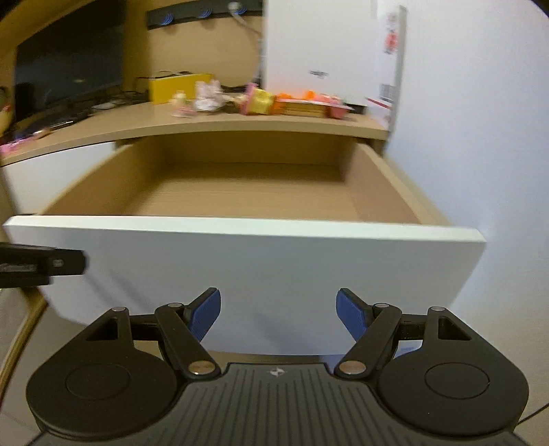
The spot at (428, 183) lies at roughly 10 inches from the camera.
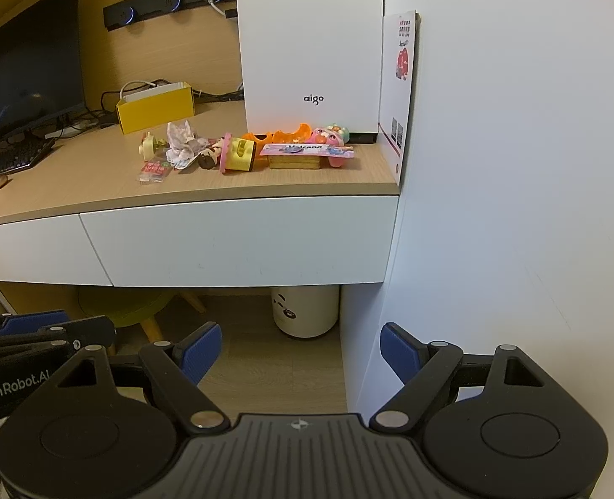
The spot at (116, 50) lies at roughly 26 inches from the camera.
